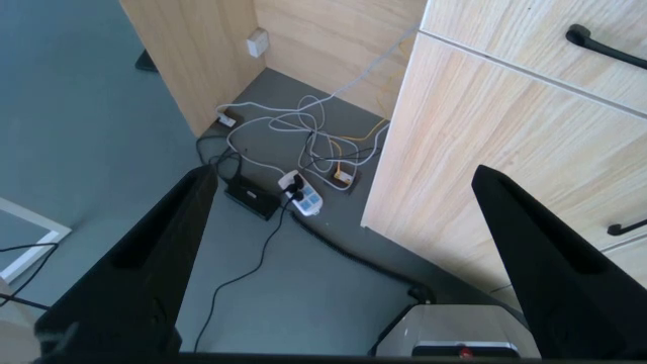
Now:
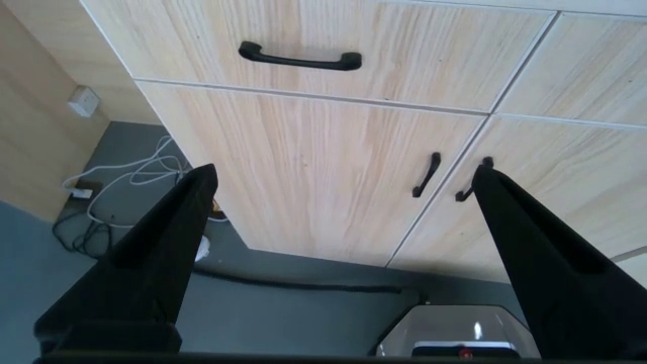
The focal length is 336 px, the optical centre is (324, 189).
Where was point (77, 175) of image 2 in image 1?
[228, 104]
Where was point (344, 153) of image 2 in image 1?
[567, 163]
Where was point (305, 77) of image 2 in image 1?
[610, 75]
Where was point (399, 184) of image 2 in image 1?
[599, 215]
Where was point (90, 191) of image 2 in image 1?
[233, 121]
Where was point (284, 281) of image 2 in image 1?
[381, 266]
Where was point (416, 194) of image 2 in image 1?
[612, 232]
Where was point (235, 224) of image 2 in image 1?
[371, 196]
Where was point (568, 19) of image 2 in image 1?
out of view
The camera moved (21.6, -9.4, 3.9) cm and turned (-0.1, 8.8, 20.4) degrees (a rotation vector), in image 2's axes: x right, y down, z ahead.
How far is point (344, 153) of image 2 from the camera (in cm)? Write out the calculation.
Match in image 1: (567, 163)
Lens distortion: small
With the camera's turn undone = (567, 163) rotated by (0.1, -8.8, -20.4) degrees = (475, 97)
Shift in x = 475 − 344 = 131 px
Pixels from centre = 475 − 324 = 151 px
Depth = (focal length × move right − pixels from centre × move ahead) / shift = (336 × 21.6 − 151 × 3.9) / 131 = (7257.6 − 588.9) / 131 = 6668.7 / 131 = 50.9 cm
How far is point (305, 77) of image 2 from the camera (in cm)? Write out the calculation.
Match in image 1: (610, 75)
Lens distortion: small
With the camera's turn undone = (610, 75) rotated by (0.1, -8.8, -20.4) degrees = (482, 10)
Shift in x = 482 − 305 = 177 px
Pixels from centre = 482 − 324 = 158 px
Depth = (focal length × move right − pixels from centre × move ahead) / shift = (336 × 21.6 − 158 × 3.9) / 177 = (7257.6 − 616.2) / 177 = 6641.4 / 177 = 37.5 cm
